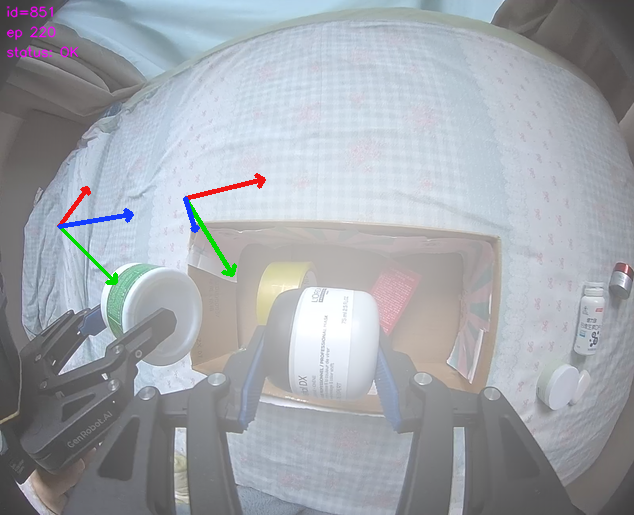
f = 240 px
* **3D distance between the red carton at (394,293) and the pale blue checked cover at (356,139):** 0.201 metres
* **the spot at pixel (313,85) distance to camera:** 0.297 metres
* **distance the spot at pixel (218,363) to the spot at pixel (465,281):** 0.297 metres
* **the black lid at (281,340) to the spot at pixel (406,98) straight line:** 0.346 metres
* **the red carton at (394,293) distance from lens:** 0.234 metres
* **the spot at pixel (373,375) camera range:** 0.096 metres
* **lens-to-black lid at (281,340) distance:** 0.099 metres
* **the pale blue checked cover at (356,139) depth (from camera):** 0.281 metres
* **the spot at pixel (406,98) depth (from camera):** 0.260 metres
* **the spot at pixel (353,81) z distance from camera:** 0.280 metres
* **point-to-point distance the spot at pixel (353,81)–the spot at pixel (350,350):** 0.369 metres
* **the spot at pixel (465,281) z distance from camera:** 0.234 metres
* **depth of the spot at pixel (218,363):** 0.255 metres
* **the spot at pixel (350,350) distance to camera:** 0.093 metres
